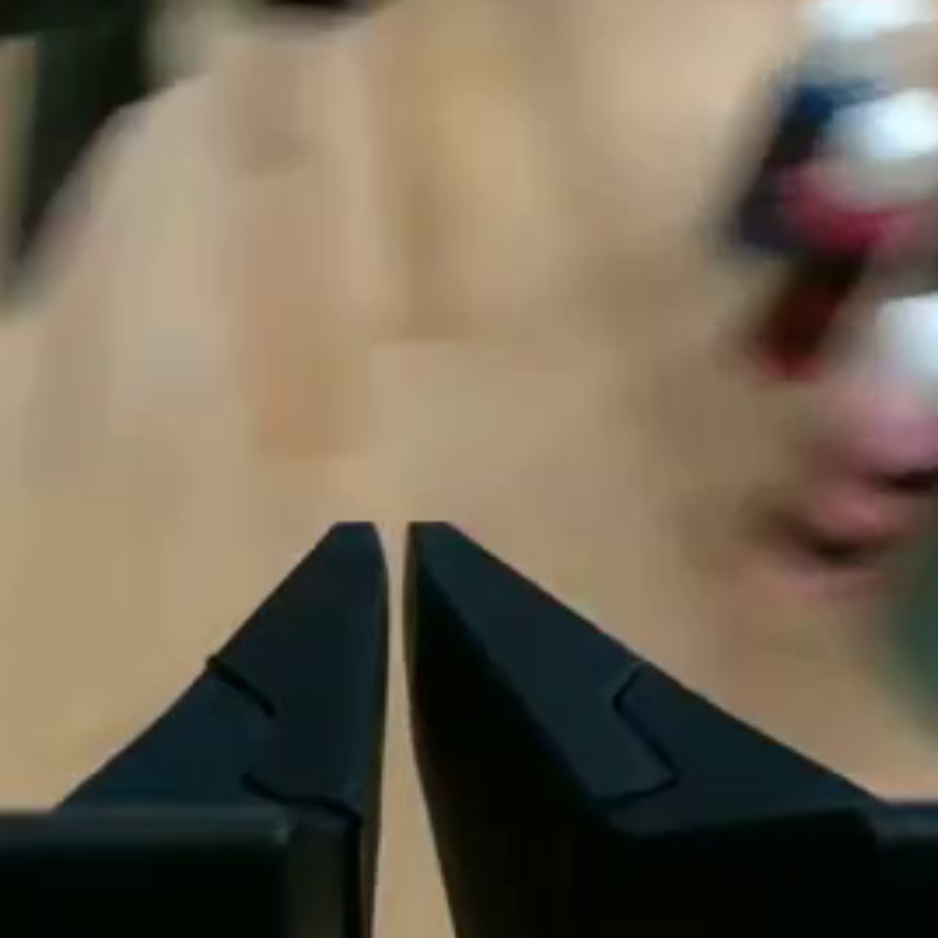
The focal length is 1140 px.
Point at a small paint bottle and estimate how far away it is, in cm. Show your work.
Position in the image: (901, 138)
Edge pixels: (789, 181), (888, 254)
Apparent span = √((888 − 789)² + (254 − 181)²) = 123 px
Real span ≈ 3.8 cm
Depth = focal length × real span ÷ apparent span = 1140 × 3.8 ÷ 123 = 35.2 cm
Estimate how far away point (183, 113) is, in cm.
46.4
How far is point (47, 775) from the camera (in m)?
0.283
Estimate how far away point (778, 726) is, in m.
0.308
